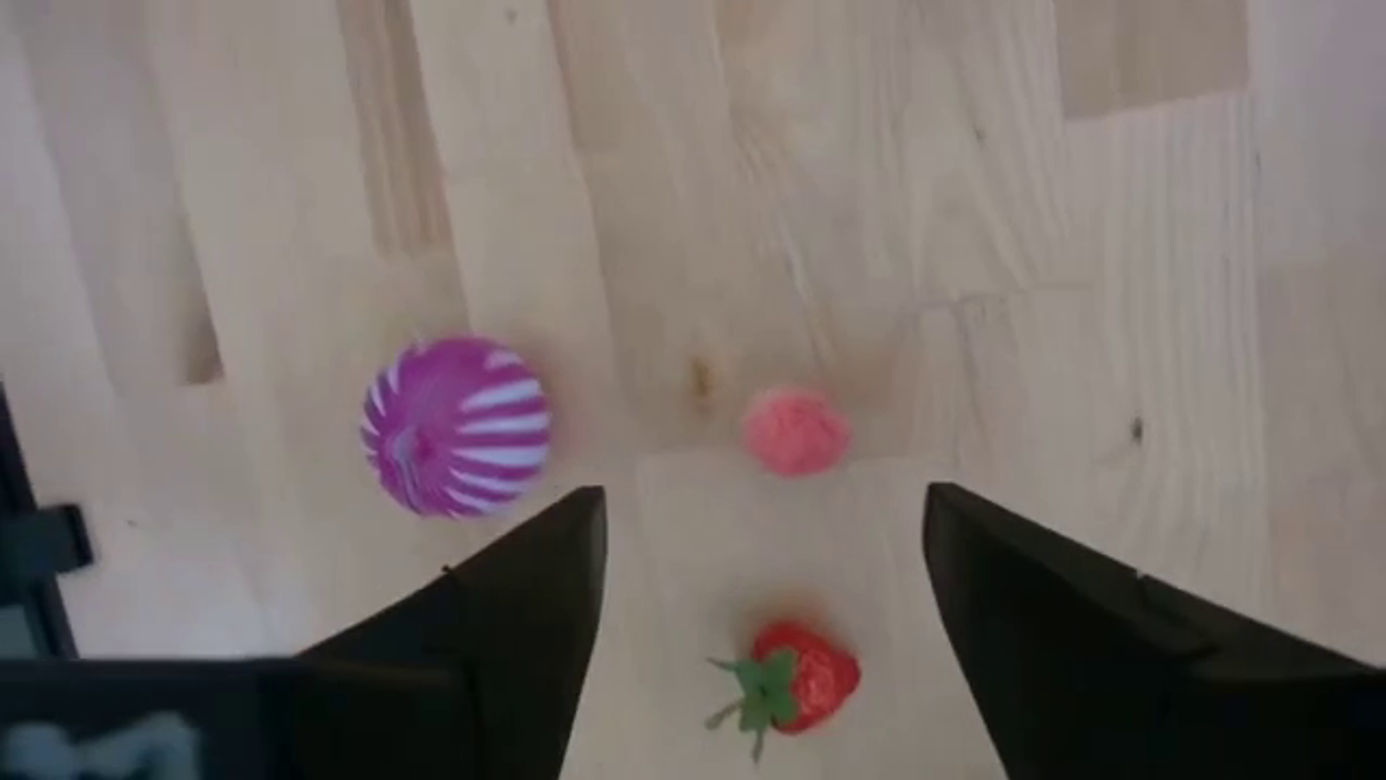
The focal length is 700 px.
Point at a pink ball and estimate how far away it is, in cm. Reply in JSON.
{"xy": [795, 432], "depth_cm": 20.1}
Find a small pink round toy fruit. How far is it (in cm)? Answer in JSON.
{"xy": [455, 423], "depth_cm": 19.1}
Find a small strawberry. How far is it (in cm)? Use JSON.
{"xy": [795, 674], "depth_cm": 20.8}
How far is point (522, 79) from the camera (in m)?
0.216
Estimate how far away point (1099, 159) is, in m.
0.197
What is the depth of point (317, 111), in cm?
22.6
